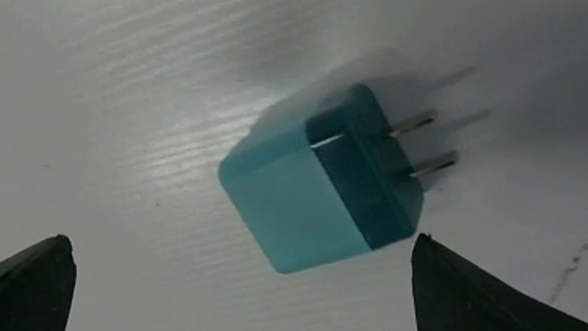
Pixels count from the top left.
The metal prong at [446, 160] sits 71 millimeters from the gripper's fingertips.
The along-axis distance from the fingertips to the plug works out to 23 millimeters.
